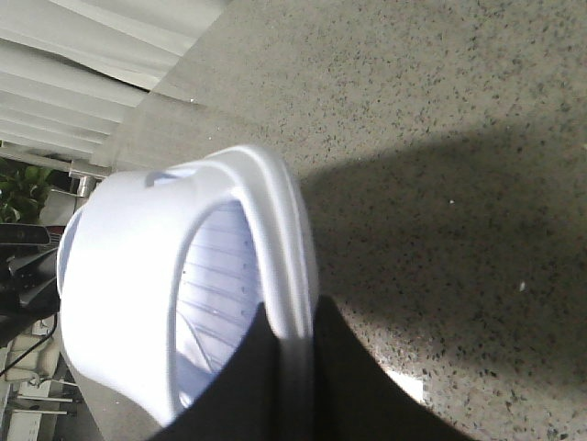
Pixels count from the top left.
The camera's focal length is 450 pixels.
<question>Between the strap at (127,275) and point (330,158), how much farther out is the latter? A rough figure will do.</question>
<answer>Approximately 8 inches.</answer>
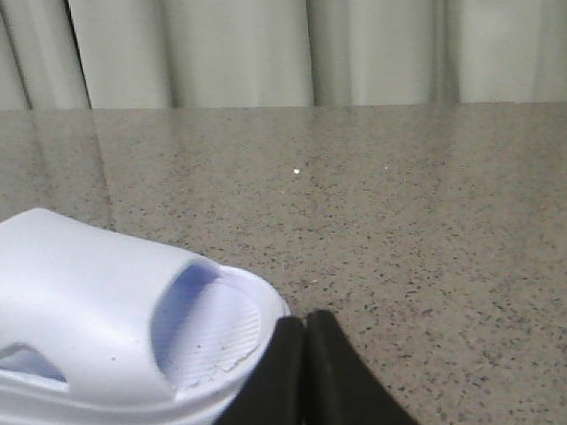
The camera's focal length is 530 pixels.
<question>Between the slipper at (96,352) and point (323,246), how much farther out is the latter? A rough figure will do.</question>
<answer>Approximately 5 inches.</answer>
